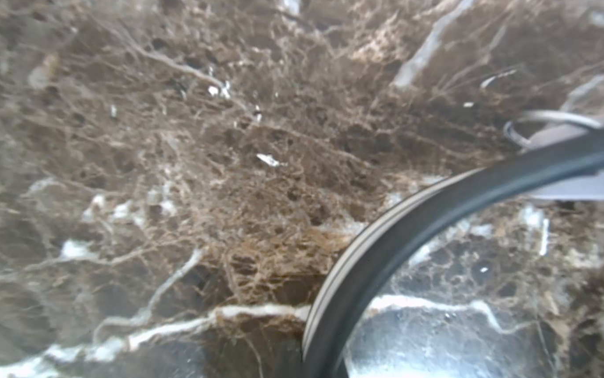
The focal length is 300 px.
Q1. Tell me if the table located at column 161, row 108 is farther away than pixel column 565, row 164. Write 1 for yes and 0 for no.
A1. 1

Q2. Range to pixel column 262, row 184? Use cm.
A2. I'd estimate 10.1 centimeters.

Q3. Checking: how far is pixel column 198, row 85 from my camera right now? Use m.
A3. Estimated at 0.100 meters.

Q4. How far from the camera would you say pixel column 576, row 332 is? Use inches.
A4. Around 4.2 inches.

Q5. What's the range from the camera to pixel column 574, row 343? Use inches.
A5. About 4.2 inches.

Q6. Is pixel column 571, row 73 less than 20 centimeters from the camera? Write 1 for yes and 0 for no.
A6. 1

